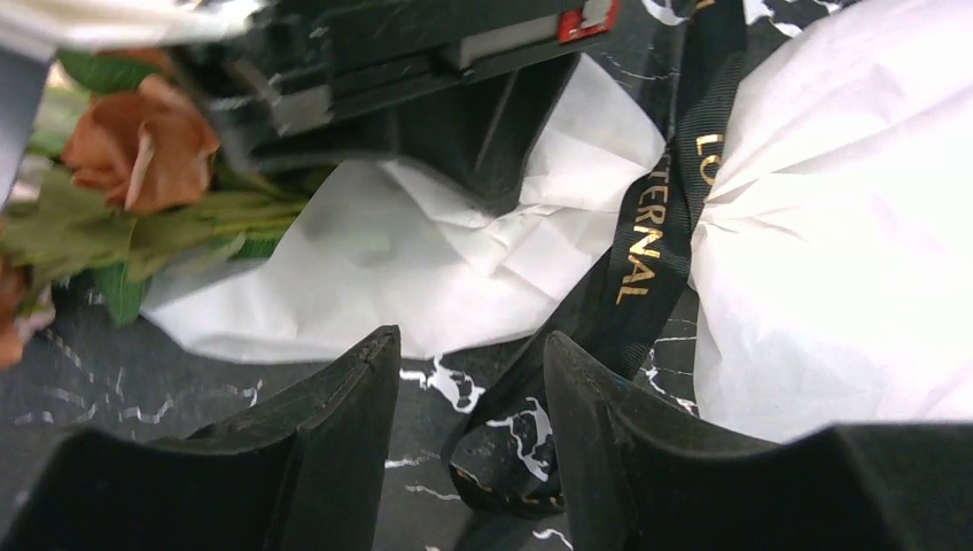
Seen from the wrist camera, the white paper at (832, 240) is offset from the fingertips by 119 millimetres right.
In camera coordinates, the white paper at (832, 240) has a depth of 161 millimetres.
